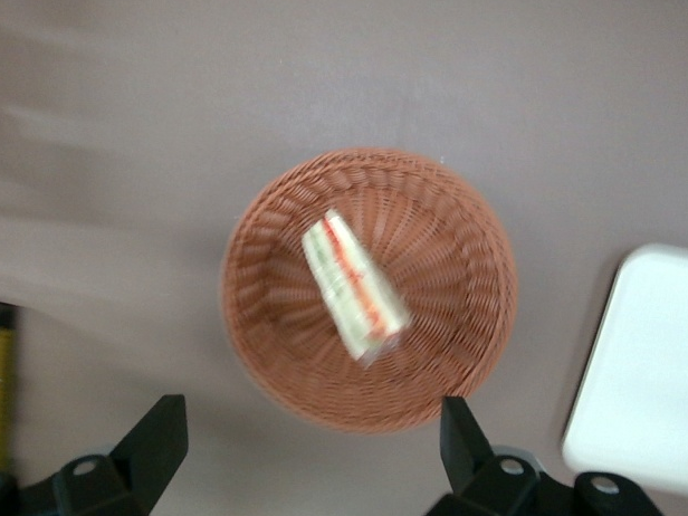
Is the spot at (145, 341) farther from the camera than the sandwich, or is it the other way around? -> spot at (145, 341)
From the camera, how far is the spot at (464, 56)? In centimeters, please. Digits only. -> 43.6
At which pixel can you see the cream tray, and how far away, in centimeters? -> (649, 369), 47.6 cm
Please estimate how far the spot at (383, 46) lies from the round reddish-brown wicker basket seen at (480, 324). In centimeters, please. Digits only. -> 30.0
